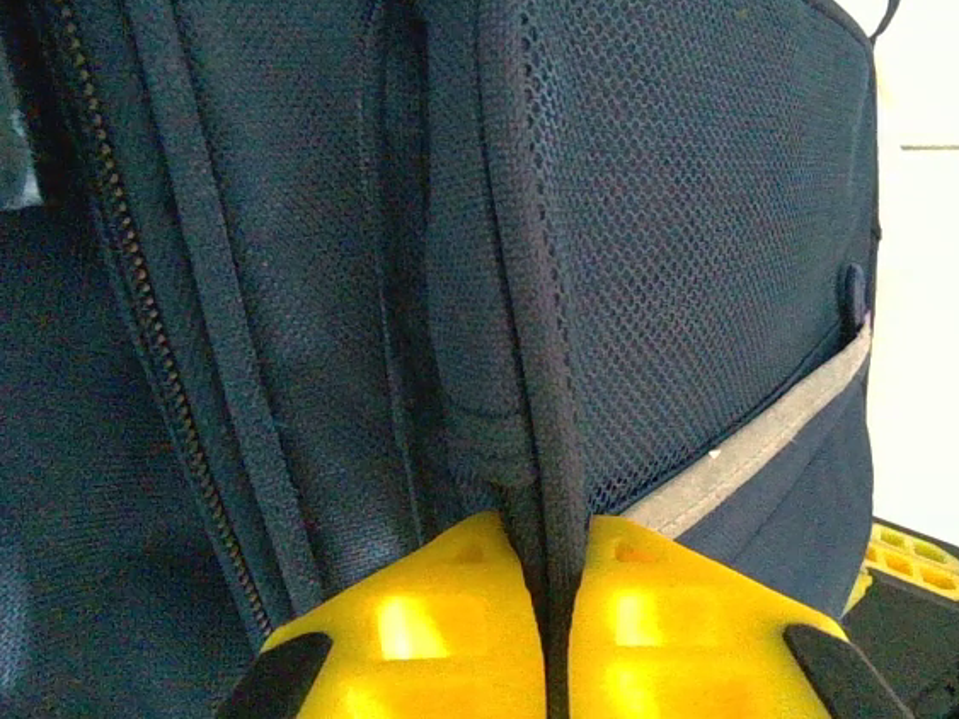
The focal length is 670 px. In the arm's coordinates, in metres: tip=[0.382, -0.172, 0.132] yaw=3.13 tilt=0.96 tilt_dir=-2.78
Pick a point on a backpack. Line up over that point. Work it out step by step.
Backpack: pixel (448, 212)
Where the gripper would land: (410, 498)
Gap right in the image ≈ -0.008 m (measured parallel to the ground, though from here the point appears right of the landing spot)
Gap up in the image ≈ 0.048 m
Image right, in the arm's axes = (cos(yaw), sin(yaw)) = (cos(3.13), sin(3.13)) = (-1.000, 0.012)
Image up, in the arm's axes = (-sin(yaw), cos(yaw)) = (-0.012, -1.000)
Move = gap right × image right + gap up × image up = -0.008 × (-1.000, 0.012) + 0.048 × (-0.012, -1.000) = (0.007, -0.048) m
New position = tip + move = (0.382, -0.172) + (0.007, -0.048) = (0.389, -0.220) m
Length of the move = √(0.007² + (-0.048)²) = 0.049 m
Lined up before the move (within 0.02 m)? 0.049 ≥ 0.02, so no
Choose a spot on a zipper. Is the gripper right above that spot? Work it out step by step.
Zipper: pixel (108, 186)
Where the gripper would land: (410, 498)
Gap right in the image ≈ -0.035 m
Gap up in the image ≈ 0.052 m
Image right, in the arm's axes = (cos(yaw), sin(yaw)) = (cos(3.13), sin(3.13)) = (-1.000, 0.012)
Image up, in the arm's axes = (-sin(yaw), cos(yaw)) = (-0.012, -1.000)
Move = gap right × image right + gap up × image up = -0.035 × (-1.000, 0.012) + 0.052 × (-0.012, -1.000) = (0.034, -0.052) m
New position = tip + move = (0.382, -0.172) + (0.034, -0.052) = (0.416, -0.224) m
Length of the move = √(0.034² + (-0.052)²) = 0.062 m
Lined up (within 0.02 m)? 0.062 ≥ 0.02, so no
